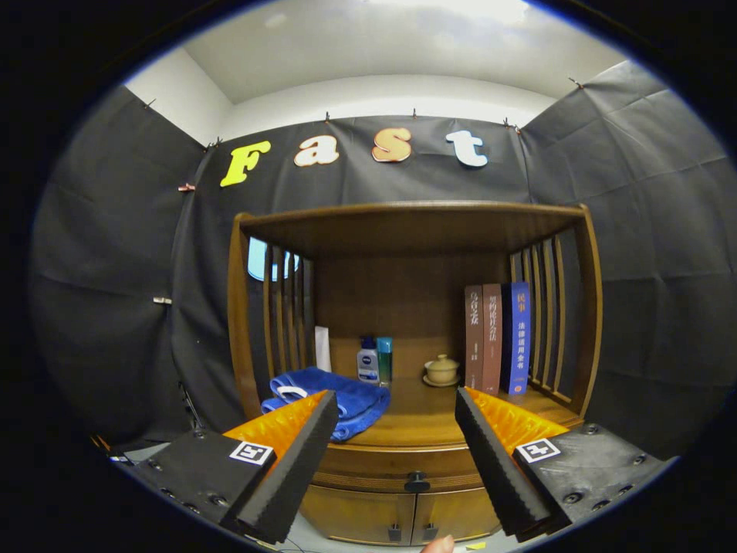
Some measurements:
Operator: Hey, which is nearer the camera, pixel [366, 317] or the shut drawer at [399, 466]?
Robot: Should be the shut drawer at [399, 466].
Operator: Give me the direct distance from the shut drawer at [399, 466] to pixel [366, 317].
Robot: Close to 42.7cm.
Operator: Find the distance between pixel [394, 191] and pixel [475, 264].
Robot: approx 60.5cm
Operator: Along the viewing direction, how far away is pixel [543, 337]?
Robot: 42.7cm, roughly.
